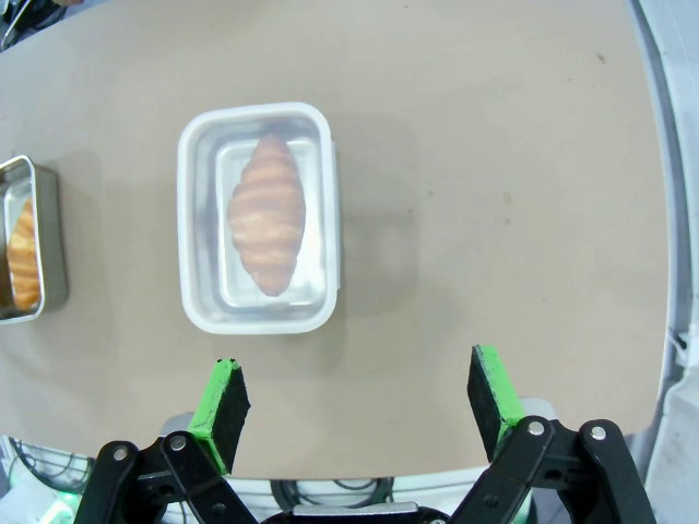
the open steel tub @ (23, 240) depth (from camera): 0.324 m
Euclidean distance pixel (130, 252) to the open steel tub @ (23, 240): 0.134 m
pixel (227, 231) distance from lens: 0.368 m
distant one of pixel (130, 252), pixel (666, 426): pixel (666, 426)
lens-to-pixel (481, 259) distance: 0.370 m
depth reading for pixel (27, 255): 0.328 m
pixel (448, 451) distance from lens: 0.385 m
3D dist pixel (666, 426) to pixel (448, 451): 0.696 m
